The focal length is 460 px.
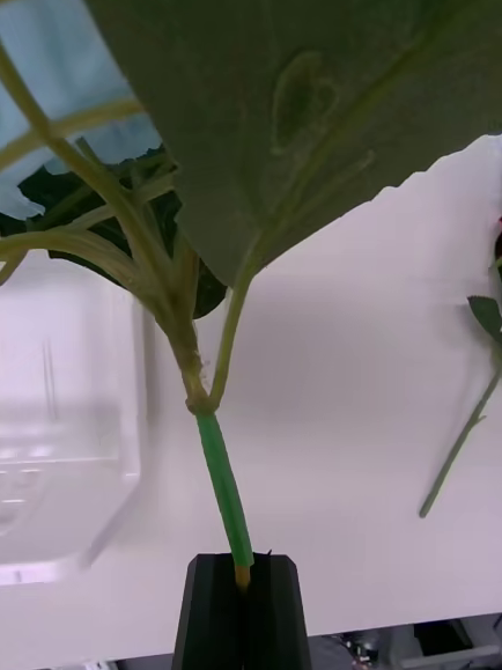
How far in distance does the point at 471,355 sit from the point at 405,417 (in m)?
0.081

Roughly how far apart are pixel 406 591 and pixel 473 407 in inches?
7.86

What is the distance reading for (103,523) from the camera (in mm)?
294

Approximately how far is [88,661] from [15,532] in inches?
8.52

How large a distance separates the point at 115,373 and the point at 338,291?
195 millimetres

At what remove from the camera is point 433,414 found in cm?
41.6

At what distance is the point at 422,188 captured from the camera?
375mm

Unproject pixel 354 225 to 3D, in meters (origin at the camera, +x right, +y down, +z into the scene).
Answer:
(0.084, -0.090, 0.373)

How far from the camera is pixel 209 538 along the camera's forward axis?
407mm

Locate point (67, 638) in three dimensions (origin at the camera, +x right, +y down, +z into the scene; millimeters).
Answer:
(-169, 279, 406)

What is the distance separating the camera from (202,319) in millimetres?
370

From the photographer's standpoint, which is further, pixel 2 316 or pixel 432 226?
pixel 432 226

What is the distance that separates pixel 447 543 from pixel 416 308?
241 millimetres

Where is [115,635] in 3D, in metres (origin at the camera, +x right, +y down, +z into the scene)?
(-0.127, 0.281, 0.413)

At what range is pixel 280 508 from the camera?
0.412m

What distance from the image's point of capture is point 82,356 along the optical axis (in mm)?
355

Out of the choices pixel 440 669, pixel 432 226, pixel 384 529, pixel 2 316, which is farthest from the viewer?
pixel 440 669

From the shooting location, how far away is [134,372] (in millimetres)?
354

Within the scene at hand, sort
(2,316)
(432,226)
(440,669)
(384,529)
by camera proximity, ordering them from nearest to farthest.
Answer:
1. (2,316)
2. (432,226)
3. (384,529)
4. (440,669)

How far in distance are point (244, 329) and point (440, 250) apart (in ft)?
0.589

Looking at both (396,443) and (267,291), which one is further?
(396,443)

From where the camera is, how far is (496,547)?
456mm

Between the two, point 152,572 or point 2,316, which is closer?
point 2,316
